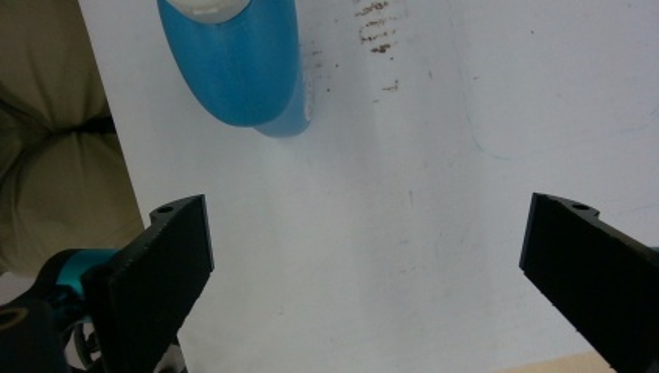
farther from camera (the surface at (341, 246) vs the surface at (97, 168)): The surface at (97, 168).
the surface at (453, 55) depth from viewpoint: 11.3 in.
distance camera to the surface at (291, 128): 9.4 in.
the surface at (415, 320) range from camera: 12.2 in.
the surface at (291, 140) depth estimate: 11.5 in.
